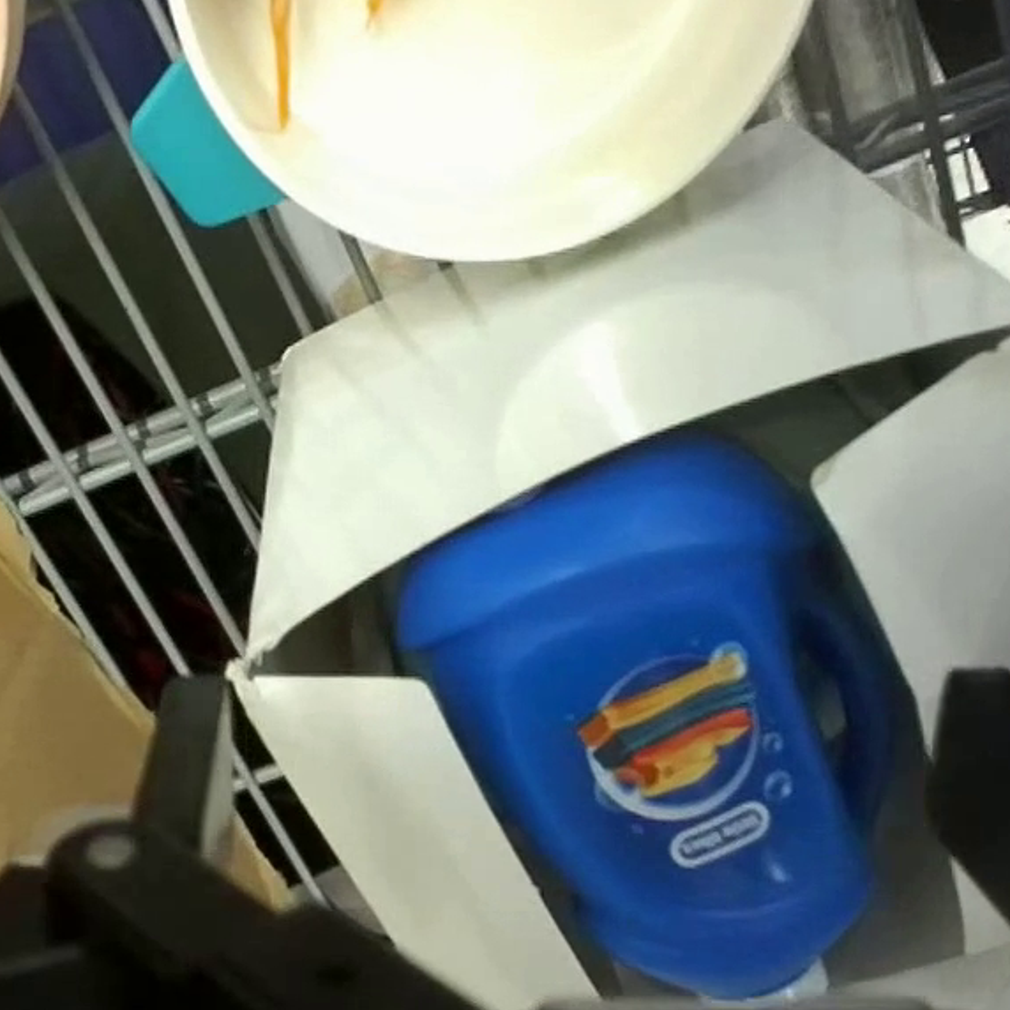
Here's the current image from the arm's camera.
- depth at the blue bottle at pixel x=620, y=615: 0.213 m.
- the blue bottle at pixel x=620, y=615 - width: 0.069 m.
